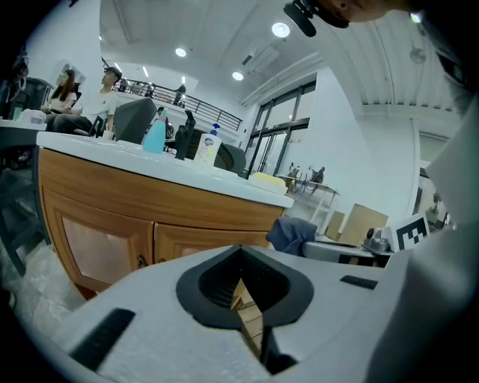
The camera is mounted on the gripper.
Question: Give your best guess for how wide the white bottle located at [208, 146] is.
Answer: 84mm, roughly.

Question: What distance separates the white bottle located at [208, 146] from the camera?
Answer: Around 455mm.

Question: how far is the blue bottle located at [153, 143] from the white bottle located at [208, 146] in real life
Answer: Looks like 219mm.

